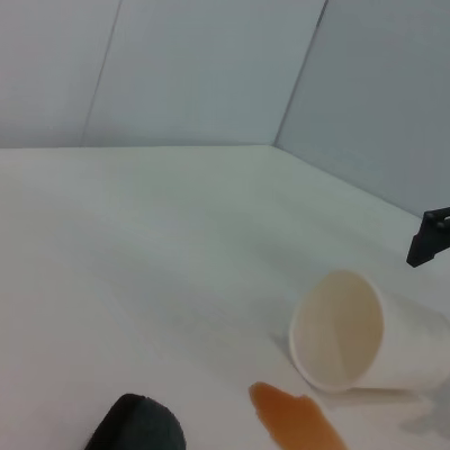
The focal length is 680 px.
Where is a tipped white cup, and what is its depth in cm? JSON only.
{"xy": [368, 335], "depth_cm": 39.9}
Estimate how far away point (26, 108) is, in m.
0.59
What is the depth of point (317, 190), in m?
0.86
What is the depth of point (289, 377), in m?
0.40
